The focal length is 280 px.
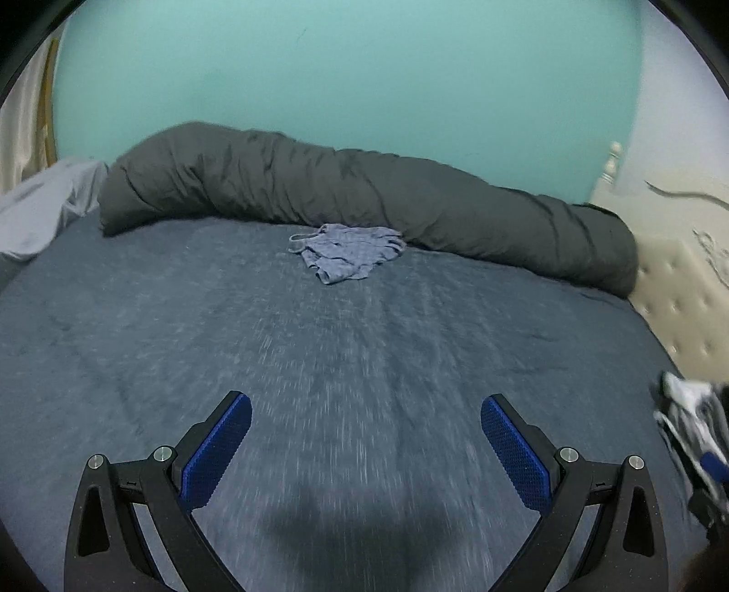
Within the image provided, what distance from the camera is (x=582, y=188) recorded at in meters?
0.84

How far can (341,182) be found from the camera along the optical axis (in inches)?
24.09

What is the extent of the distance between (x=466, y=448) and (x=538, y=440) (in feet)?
0.88

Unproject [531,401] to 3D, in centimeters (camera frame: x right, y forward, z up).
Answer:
(25.9, 36.9, -14.3)

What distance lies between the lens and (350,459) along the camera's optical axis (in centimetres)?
26.9

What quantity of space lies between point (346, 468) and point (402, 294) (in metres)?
0.33

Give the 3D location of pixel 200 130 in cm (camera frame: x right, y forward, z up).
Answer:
(-44.7, 54.4, 48.8)

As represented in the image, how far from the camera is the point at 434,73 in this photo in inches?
25.36

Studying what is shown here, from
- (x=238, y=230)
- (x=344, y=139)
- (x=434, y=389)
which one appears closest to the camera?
(x=434, y=389)

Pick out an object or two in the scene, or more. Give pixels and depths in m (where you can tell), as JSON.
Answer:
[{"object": "rolled dark-grey duvet", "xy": [365, 195], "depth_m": 0.618}, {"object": "small crumpled light-blue garment", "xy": [348, 254], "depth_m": 0.569}, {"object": "light-grey pillow", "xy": [40, 209]}]

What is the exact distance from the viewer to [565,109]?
64.8 cm

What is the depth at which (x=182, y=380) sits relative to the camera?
28.6cm

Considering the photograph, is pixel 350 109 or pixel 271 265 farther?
pixel 350 109

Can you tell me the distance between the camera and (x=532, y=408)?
35.9 cm

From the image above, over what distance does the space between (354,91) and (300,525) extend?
1023 millimetres

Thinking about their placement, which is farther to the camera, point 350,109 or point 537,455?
point 350,109

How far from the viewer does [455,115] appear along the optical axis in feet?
2.42

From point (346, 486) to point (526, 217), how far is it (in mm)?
774
